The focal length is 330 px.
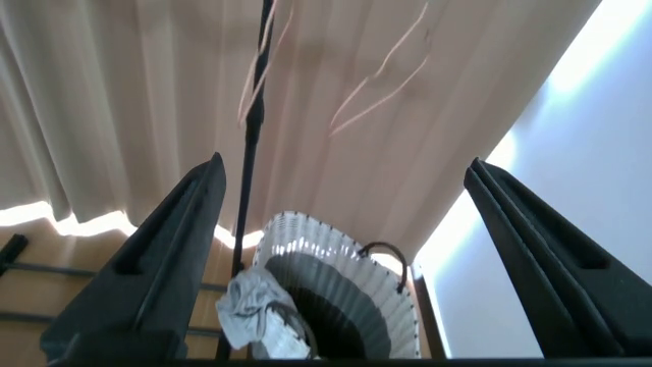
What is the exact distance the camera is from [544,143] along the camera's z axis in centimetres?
89.8

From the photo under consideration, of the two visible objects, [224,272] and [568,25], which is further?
[224,272]

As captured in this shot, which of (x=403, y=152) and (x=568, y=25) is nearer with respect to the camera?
(x=568, y=25)

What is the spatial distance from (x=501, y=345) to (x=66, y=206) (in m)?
1.456

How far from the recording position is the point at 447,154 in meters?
1.146

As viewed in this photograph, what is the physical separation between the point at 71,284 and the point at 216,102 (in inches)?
29.75

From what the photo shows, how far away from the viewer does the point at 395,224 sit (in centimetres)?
139.9

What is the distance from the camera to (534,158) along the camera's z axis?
2.992 ft

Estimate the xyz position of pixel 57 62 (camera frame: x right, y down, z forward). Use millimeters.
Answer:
(-642, -299, 786)

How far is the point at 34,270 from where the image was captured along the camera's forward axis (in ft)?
3.398

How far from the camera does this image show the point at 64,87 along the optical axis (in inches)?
32.65

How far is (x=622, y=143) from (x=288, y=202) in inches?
38.80

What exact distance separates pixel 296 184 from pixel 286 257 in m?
0.303

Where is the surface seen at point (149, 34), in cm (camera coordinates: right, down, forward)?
(-41.2, -36.1, 77.4)

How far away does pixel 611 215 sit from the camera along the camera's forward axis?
2.402 feet

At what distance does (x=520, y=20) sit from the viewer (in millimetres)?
843

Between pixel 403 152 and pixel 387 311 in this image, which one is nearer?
pixel 387 311

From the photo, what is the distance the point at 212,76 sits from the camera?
0.868 metres

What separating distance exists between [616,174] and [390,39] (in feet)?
2.058

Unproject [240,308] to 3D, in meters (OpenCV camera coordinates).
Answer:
(-0.162, 0.242, 0.652)

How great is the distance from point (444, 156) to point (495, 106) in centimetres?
23.3
